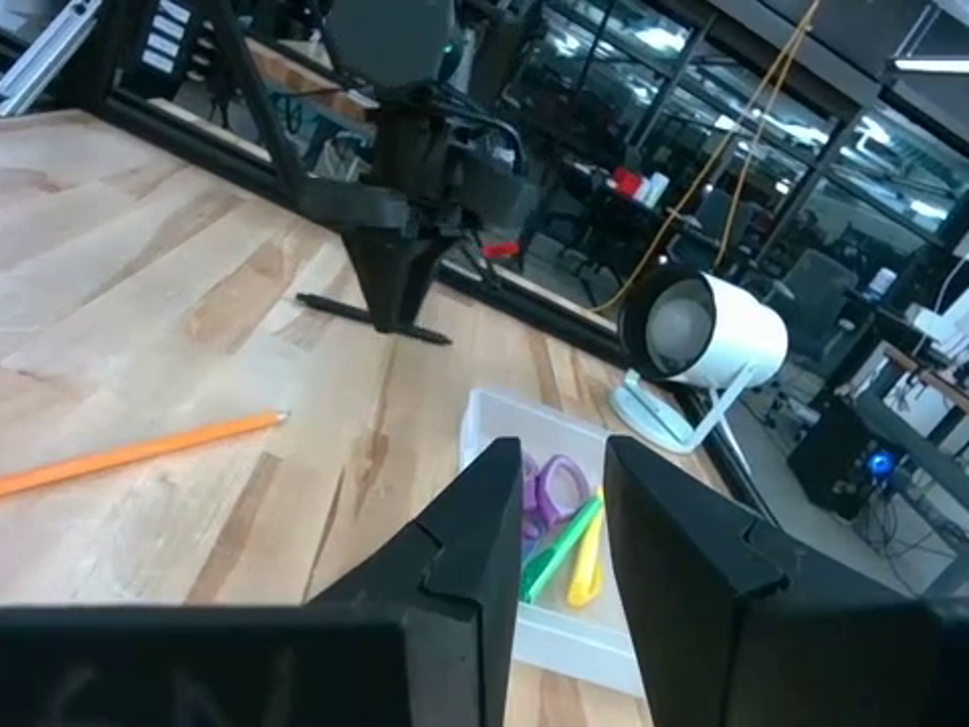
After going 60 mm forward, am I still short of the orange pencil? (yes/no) Yes.
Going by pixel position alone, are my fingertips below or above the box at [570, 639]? Above.
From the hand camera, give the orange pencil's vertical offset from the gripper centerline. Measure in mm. 83 mm down.
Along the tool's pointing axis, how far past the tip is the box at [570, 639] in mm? 142 mm.
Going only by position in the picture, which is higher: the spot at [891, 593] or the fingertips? The fingertips.
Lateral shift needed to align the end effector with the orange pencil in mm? 208 mm left.
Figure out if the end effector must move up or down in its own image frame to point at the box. Down.
